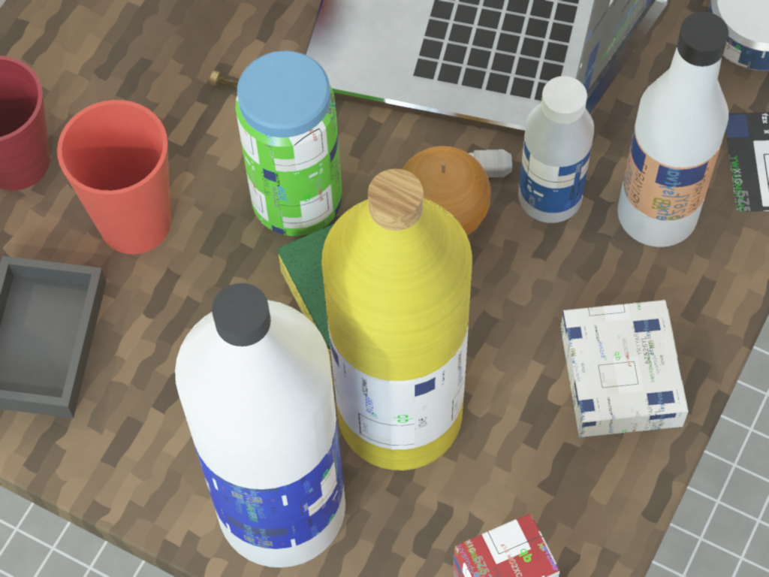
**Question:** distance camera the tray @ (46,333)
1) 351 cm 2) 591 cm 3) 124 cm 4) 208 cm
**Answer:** 3

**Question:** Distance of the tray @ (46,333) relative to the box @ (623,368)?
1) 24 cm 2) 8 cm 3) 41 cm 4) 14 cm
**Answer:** 3

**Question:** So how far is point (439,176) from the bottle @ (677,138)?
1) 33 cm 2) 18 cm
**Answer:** 2

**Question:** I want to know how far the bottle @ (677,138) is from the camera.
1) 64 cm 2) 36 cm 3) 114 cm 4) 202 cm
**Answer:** 3

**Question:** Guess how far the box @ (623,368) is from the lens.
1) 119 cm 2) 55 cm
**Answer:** 1

